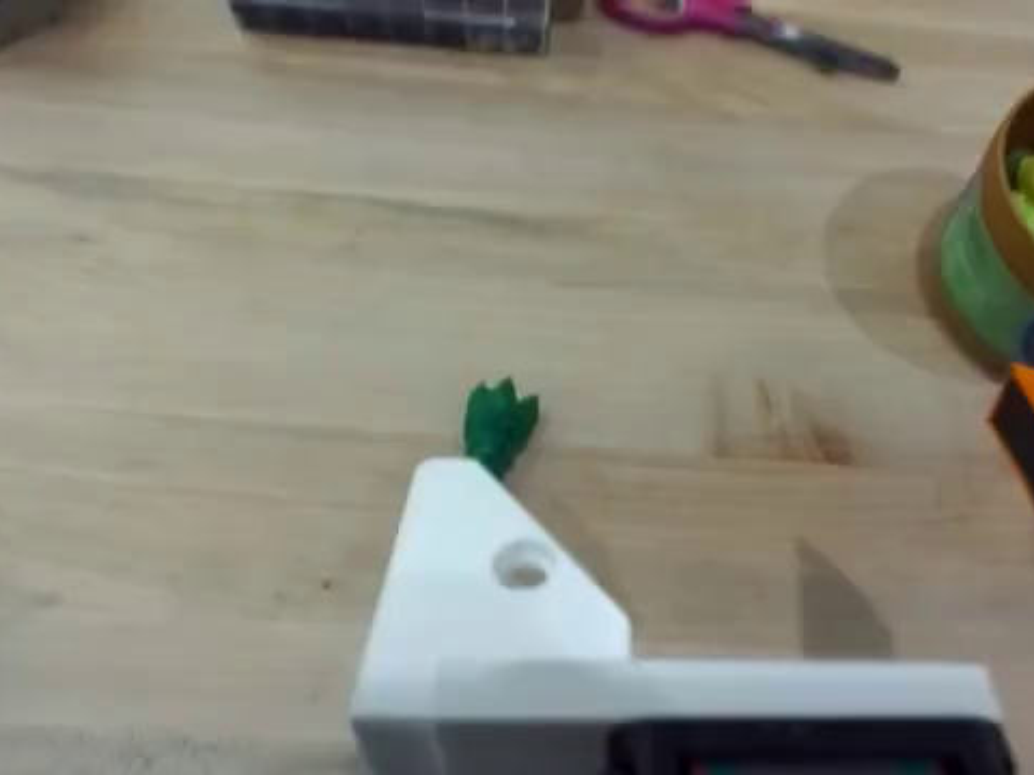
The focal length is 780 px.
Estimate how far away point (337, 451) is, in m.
0.39
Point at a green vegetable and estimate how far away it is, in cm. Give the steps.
Location: (505, 416)
Edges: (468, 403), (526, 444)
Span in pixels = √((526 − 468)² + (444 − 403)²) = 71 px
Physical span ≈ 3.7 cm
Depth = focal length × physical span ÷ span in pixels = 780 × 3.7 ÷ 71 = 40.6 cm
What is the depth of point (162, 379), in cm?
40.4
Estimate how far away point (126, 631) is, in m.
0.34
